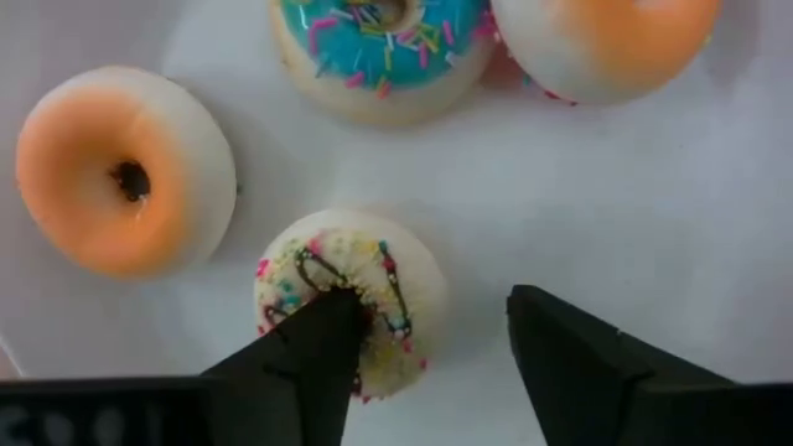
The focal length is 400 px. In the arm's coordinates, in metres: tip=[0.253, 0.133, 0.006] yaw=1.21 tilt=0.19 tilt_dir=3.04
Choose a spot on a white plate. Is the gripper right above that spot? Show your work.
White plate: pixel (617, 205)
Where the gripper would land: (436, 297)
Error right in the image ~ 0.046 m
Error up in the image ~ 0.026 m
Image right, in the arm's axes = (cos(yaw), sin(yaw)) = (cos(1.21), sin(1.21)) = (0.353, 0.936)
Image up, in the arm's axes = (-sin(yaw), cos(yaw)) = (-0.936, 0.353)
Move = error right * image right + error up * image up = 0.046 * (0.353, 0.936) + 0.026 * (-0.936, 0.353) = (-0.008, 0.052) m
Goal = tip + move = (0.253, 0.133) + (-0.008, 0.052) = (0.245, 0.185) m
Length of the move = sqrt((-0.008)**2 + 0.052**2) = 0.053 m
Lined up (within 0.02 m)? 0.053 >= 0.02, so no
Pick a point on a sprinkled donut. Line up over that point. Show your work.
Sprinkled donut: pixel (387, 57)
Where the gripper would land: (436, 297)
Error right in the image ~ -0.011 m
Error up in the image ~ 0.058 m
Image right, in the arm's axes = (cos(yaw), sin(yaw)) = (cos(1.21), sin(1.21)) = (0.353, 0.936)
Image up, in the arm's axes = (-sin(yaw), cos(yaw)) = (-0.936, 0.353)
Move = error right * image right + error up * image up = -0.011 * (0.353, 0.936) + 0.058 * (-0.936, 0.353) = (-0.058, 0.010) m
Goal = tip + move = (0.253, 0.133) + (-0.058, 0.010) = (0.195, 0.143) m
Length of the move = sqrt((-0.058)**2 + 0.010**2) = 0.059 m
Lined up already (within 0.02 m)? 0.059 >= 0.02, so no
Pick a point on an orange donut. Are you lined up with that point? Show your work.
Orange donut: pixel (601, 50)
Where the gripper would land: (436, 297)
Error right in the image ~ 0.028 m
Error up in the image ~ 0.056 m
Image right, in the arm's axes = (cos(yaw), sin(yaw)) = (cos(1.21), sin(1.21)) = (0.353, 0.936)
Image up, in the arm's axes = (-sin(yaw), cos(yaw)) = (-0.936, 0.353)
Move = error right * image right + error up * image up = 0.028 * (0.353, 0.936) + 0.056 * (-0.936, 0.353) = (-0.043, 0.046) m
Goal = tip + move = (0.253, 0.133) + (-0.043, 0.046) = (0.210, 0.179) m
Length of the move = sqrt((-0.043)**2 + 0.046**2) = 0.063 m
Lined up (within 0.02 m)? 0.063 >= 0.02, so no
